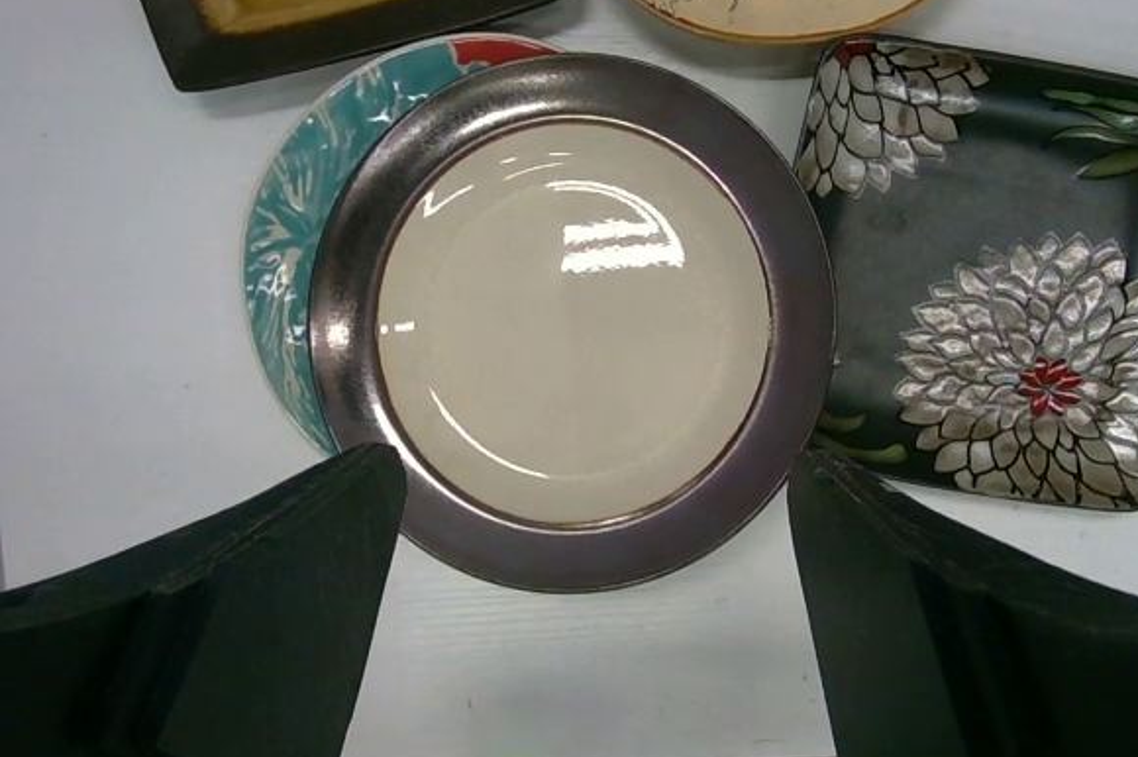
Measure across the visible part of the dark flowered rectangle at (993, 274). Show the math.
Real size ≈ 19.2 cm
Endpoints: (954, 485), (1033, 61)
Apparent size = √((1033 - 954)² + (485 - 61)²) = 431 px
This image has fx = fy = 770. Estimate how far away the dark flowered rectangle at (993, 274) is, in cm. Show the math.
Depth = focal length × real size / apparent size = 770 × 19.2 / 431 = 34.3 cm
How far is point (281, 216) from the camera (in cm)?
34.3
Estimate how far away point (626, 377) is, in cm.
33.8
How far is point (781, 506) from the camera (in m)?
0.371
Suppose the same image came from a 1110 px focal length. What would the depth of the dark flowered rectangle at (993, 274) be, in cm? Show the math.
Depth = focal length × real size / apparent size = 1110 × 19.2 / 431 = 49.4 cm
